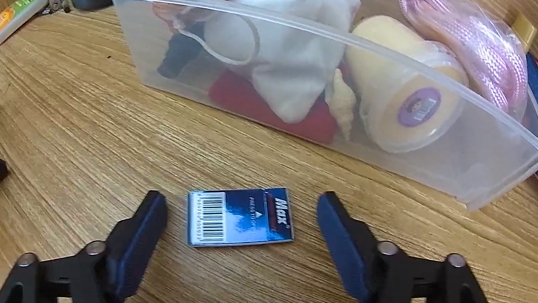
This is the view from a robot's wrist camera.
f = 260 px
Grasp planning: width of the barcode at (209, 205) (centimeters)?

About 1.3 cm

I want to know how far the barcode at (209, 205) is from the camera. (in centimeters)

About 11.7 cm

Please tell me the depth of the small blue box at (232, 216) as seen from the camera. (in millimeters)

About 114 mm

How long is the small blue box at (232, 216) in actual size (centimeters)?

About 4.8 cm

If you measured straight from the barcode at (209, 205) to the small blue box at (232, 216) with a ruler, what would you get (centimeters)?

About 1.2 cm

